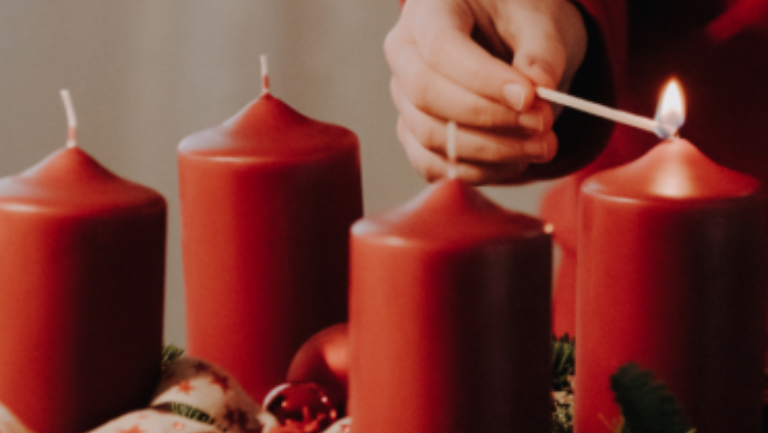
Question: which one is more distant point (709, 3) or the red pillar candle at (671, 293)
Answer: point (709, 3)

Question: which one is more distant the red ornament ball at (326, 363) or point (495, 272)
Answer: red ornament ball at (326, 363)

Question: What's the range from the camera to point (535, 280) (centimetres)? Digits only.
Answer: 70.5

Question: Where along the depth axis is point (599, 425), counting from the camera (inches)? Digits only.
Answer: 30.6

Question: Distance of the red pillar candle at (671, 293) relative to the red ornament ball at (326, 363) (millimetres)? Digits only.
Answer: 135

